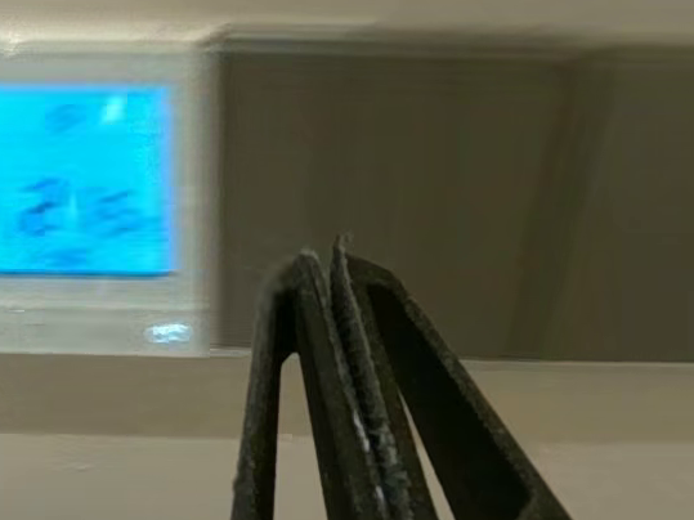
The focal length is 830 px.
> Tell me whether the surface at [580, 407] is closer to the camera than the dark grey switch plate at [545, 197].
No
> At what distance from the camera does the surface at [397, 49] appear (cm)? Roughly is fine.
Around 19 centimeters
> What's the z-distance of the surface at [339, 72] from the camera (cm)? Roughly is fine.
Around 19 centimeters
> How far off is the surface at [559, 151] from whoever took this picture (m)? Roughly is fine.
Around 0.20 meters
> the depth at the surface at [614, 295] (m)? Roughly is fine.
Around 0.22 meters
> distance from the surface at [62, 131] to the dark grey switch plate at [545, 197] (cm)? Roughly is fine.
Around 12 centimeters
